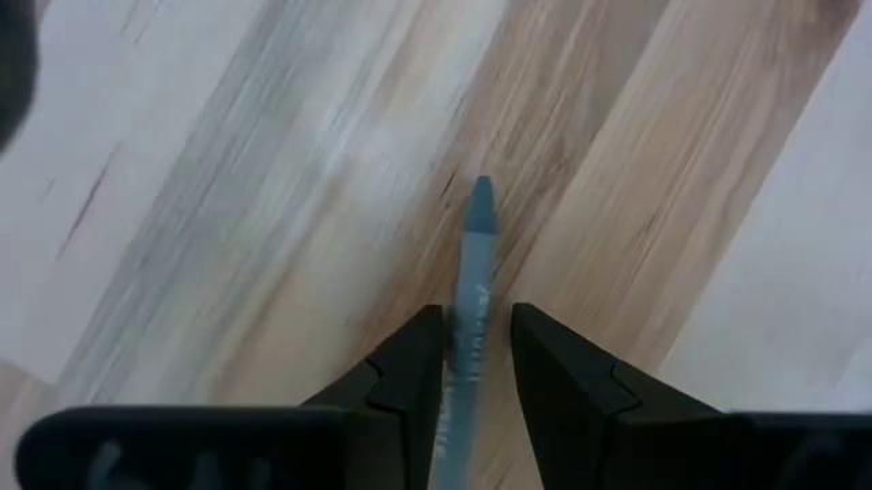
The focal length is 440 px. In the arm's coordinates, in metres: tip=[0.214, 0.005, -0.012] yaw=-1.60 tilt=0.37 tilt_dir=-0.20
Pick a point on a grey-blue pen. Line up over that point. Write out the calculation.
Grey-blue pen: at (480, 230)
Going straight down, the gripper lands at: (479, 326)
Error right in the picture ≈ -0.001 m
Error up in the picture ≈ 0.024 m
Picture right, in the arm's axes = (cos(yaw), sin(yaw)) = (cos(-1.60), sin(-1.60)) = (-0.029, -1.000)
Picture up, in the arm's axes = (-sin(yaw), cos(yaw)) = (1.000, -0.029)
Move = error right * picture right + error up * picture up = -0.001 * (-0.029, -1.000) + 0.024 * (1.000, -0.029) = (0.024, 0.000) m
New position = tip + move = (0.214, 0.005) + (0.024, 0.000) = (0.238, 0.005) m
Distance to move = sqrt(0.024^2 + 0.000^2) = 0.024 m
Already lined up (within 0.02 m)? 0.024 >= 0.02, so no
